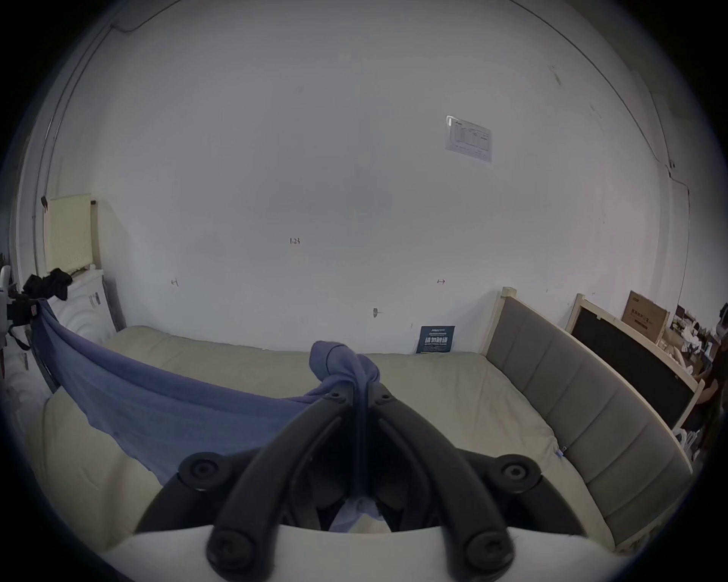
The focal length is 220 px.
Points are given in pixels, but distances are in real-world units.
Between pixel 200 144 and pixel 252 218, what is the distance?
17.47 inches

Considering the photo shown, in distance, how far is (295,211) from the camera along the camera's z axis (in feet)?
2.414

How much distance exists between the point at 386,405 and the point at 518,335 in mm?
891

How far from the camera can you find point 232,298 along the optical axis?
2.684 ft

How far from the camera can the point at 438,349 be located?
98.3 cm

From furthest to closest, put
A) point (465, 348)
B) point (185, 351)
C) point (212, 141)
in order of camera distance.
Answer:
point (465, 348)
point (185, 351)
point (212, 141)

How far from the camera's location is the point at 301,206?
0.732 metres

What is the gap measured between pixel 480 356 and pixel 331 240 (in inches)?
33.91

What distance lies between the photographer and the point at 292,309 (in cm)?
85.9

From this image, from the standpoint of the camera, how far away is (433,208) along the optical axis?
773 millimetres

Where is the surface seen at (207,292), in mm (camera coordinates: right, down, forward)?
(-699, 3, 797)

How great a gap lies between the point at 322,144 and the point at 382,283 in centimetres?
58.5

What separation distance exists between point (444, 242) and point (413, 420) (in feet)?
2.783

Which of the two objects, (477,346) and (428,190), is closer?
(428,190)

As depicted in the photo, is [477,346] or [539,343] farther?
[477,346]

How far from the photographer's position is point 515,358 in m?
0.711

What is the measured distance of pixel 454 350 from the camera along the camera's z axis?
1.002 metres

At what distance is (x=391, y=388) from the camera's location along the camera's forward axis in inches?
28.12

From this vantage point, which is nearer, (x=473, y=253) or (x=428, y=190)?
(x=428, y=190)

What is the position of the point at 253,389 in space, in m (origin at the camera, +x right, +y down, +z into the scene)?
(-0.376, 0.330, 0.619)

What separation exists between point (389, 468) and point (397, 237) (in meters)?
0.795

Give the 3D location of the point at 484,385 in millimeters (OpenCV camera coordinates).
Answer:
(471, 368, 710)

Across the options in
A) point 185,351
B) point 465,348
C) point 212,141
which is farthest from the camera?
point 465,348
